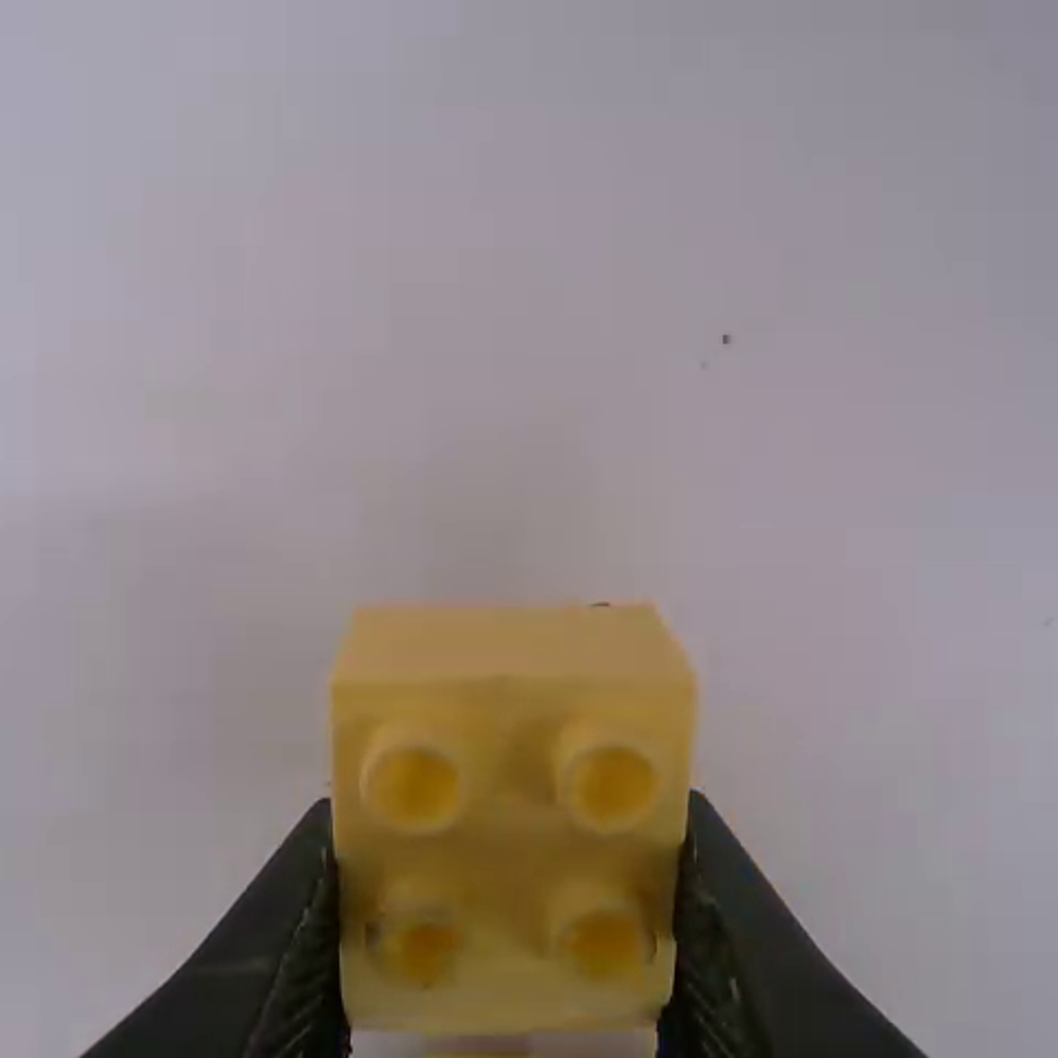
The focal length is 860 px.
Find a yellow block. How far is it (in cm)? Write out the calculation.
Location: (514, 743)
Opposite edges: (333, 819), (684, 819)
Size in the image = 684 - 333 = 351 px
Actual size ~ 3.4 cm
Depth = focal length * actual size / size in the image = 860 * 3.4 / 351 = 8.3 cm
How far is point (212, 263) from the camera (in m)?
0.152
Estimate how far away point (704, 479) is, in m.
0.151
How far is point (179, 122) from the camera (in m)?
0.152
